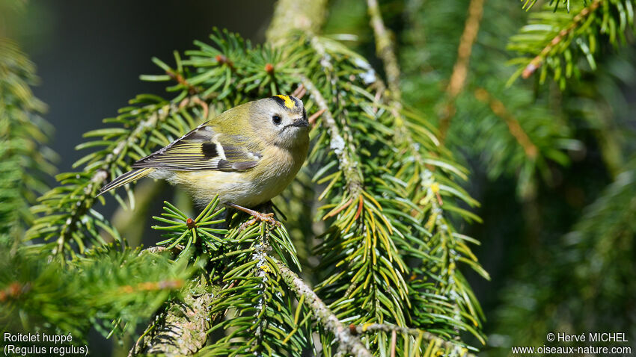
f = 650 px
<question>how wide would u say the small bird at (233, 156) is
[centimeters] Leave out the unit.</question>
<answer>4.6</answer>
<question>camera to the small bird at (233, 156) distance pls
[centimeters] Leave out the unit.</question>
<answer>26.9</answer>
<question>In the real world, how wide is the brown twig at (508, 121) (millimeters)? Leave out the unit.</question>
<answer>4</answer>
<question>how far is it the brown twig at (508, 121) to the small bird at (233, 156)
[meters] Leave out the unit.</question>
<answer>0.113</answer>
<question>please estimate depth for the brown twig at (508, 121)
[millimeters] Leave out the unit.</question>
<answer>263</answer>
